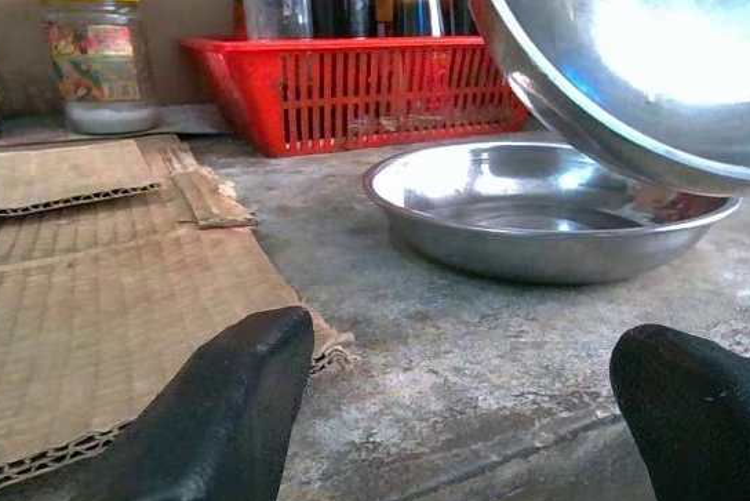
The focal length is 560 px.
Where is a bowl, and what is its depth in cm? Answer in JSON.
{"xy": [516, 210], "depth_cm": 29.8}
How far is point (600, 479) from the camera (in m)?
0.16
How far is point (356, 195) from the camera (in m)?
0.33
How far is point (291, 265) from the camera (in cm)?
23.7
